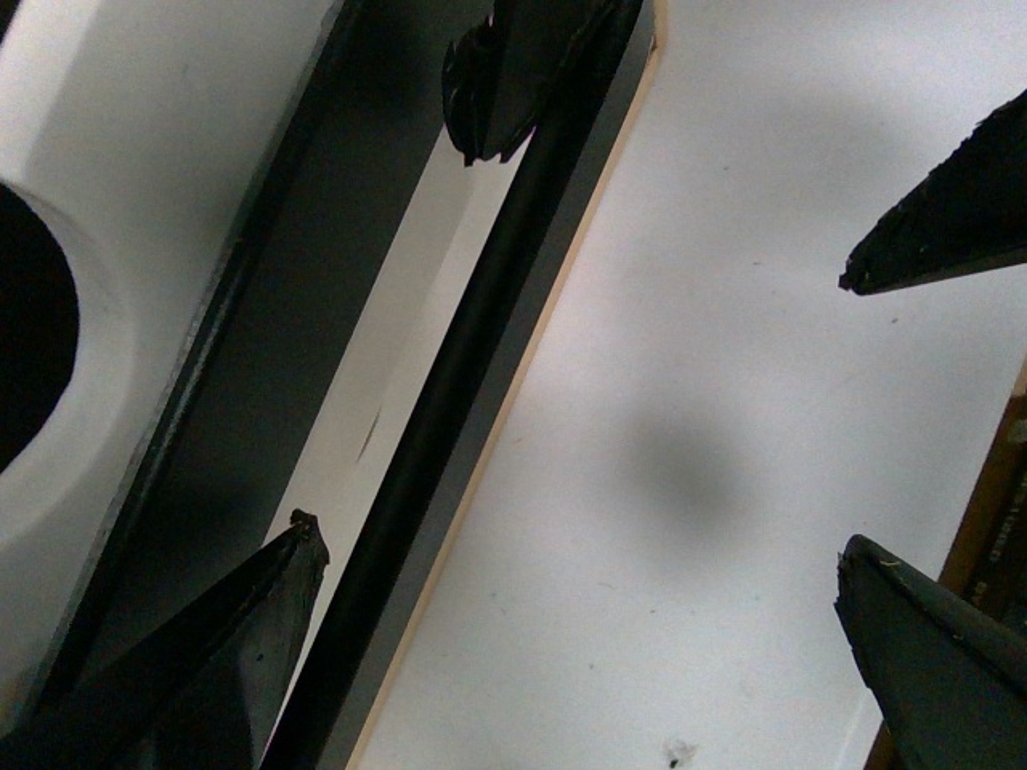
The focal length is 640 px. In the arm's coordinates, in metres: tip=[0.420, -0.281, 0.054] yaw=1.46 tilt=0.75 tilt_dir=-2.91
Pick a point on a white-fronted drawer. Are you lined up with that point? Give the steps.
White-fronted drawer: pixel (145, 161)
Going straight down, the gripper lands at: (641, 517)
Error right in the image ~ -0.039 m
Error up in the image ~ 0.041 m
Image right, in the arm's axes = (cos(yaw), sin(yaw)) = (cos(1.46), sin(1.46)) = (0.111, 0.994)
Image up, in the arm's axes = (-sin(yaw), cos(yaw)) = (-0.994, 0.111)
Move = error right * image right + error up * image up = -0.039 * (0.111, 0.994) + 0.041 * (-0.994, 0.111) = (-0.045, -0.034) m
Target = tip + move = (0.420, -0.281) + (-0.045, -0.034) = (0.375, -0.315) m
Distance to move = sqrt((-0.045)**2 + (-0.034)**2) = 0.056 m
Lined up (within 0.02 m)? 0.056 >= 0.02, so no
